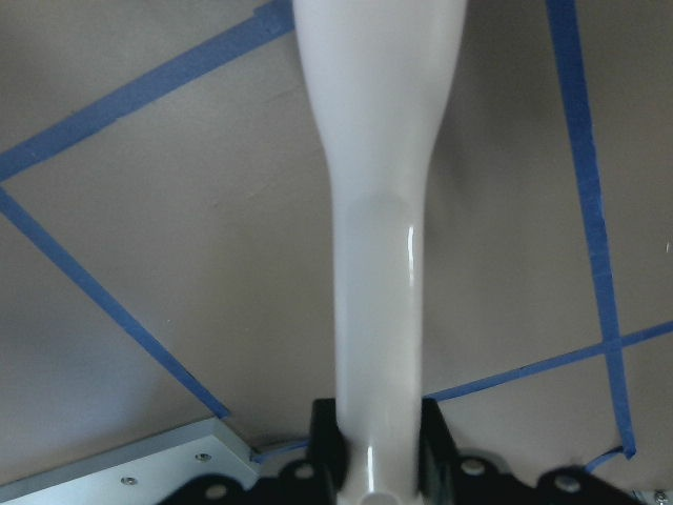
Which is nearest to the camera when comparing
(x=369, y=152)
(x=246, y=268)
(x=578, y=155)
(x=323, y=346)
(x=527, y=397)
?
(x=369, y=152)

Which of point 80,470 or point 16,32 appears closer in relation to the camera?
point 16,32

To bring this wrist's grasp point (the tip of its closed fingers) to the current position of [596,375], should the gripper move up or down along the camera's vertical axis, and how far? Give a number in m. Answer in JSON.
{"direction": "down", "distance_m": 0.021}

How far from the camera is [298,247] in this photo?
239 mm

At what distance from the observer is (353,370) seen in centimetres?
12.9

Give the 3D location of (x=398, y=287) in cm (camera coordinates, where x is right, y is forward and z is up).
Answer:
(1.4, 12.4, -1.0)

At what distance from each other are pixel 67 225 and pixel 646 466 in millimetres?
453

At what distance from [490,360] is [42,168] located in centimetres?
25.9

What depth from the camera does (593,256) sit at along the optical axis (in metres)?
0.251

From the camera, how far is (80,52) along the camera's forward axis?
178 mm

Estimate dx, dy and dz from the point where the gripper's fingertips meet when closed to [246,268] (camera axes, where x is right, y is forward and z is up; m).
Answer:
(-0.059, 0.086, 0.050)

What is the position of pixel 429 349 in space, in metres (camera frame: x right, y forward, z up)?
(0.052, 0.290, -0.060)

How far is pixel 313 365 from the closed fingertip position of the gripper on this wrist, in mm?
137

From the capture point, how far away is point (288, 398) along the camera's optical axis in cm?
31.2

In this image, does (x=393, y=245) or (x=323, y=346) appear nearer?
(x=393, y=245)

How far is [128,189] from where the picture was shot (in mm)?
214

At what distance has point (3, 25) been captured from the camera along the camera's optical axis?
0.561 ft

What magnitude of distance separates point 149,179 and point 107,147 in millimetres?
21

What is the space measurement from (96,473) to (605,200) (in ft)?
1.166

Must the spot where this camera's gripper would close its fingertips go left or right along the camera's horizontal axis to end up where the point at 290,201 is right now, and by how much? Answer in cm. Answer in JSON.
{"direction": "left", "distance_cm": 3.5}

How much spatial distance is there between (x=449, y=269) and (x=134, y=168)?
6.24 inches

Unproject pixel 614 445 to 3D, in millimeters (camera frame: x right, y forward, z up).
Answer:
(208, 370, -150)

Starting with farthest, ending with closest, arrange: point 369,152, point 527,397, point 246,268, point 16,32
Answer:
point 527,397, point 246,268, point 16,32, point 369,152

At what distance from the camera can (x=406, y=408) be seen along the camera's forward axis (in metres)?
0.130

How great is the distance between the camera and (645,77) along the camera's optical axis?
195mm

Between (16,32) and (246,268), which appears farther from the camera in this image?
(246,268)

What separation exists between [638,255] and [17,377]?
354 millimetres
